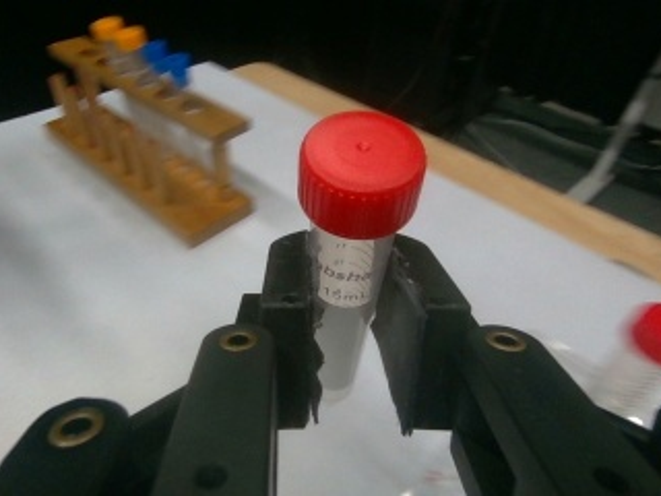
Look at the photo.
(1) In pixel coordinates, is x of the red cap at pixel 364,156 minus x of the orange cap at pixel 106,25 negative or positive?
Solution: positive
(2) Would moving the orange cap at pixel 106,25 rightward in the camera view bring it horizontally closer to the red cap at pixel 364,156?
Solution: yes
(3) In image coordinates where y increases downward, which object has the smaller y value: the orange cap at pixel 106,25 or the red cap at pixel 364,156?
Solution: the orange cap
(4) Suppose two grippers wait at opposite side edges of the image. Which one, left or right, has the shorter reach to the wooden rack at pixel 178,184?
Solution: left
